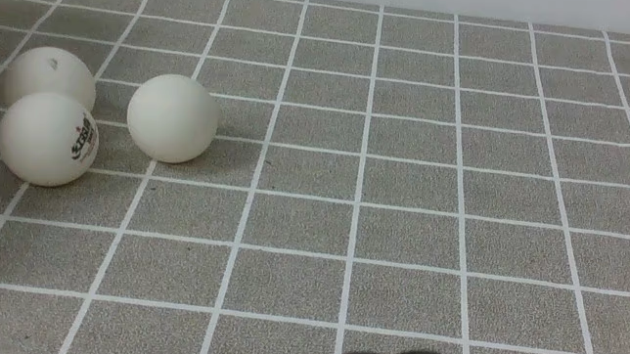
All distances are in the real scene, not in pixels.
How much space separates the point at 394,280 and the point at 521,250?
6.1 centimetres

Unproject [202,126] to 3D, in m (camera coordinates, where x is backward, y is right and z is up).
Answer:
(-0.398, -0.050, 0.022)

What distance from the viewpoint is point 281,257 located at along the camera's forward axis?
364 millimetres

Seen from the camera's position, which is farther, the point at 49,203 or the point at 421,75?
the point at 421,75

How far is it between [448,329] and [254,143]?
0.480 ft

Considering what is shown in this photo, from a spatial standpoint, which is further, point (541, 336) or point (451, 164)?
point (451, 164)

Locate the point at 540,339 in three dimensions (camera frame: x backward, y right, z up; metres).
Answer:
(-0.334, 0.086, -0.062)

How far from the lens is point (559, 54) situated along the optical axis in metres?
0.53

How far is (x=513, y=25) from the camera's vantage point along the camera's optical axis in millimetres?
560

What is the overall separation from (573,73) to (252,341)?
28.4 cm

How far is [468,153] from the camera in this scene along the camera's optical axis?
0.44m

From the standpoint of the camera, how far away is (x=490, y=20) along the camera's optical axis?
0.56m

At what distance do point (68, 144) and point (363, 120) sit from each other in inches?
5.93

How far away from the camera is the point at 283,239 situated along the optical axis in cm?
37.4

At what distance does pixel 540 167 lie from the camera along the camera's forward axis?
1.413 ft

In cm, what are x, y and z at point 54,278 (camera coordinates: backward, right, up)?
(-34.6, -10.0, -3.9)

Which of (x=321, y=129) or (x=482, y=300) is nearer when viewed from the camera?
(x=482, y=300)

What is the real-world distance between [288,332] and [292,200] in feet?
0.27

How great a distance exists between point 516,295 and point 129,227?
0.16 metres

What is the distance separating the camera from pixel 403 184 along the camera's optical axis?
0.41m

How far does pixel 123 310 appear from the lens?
1.095ft
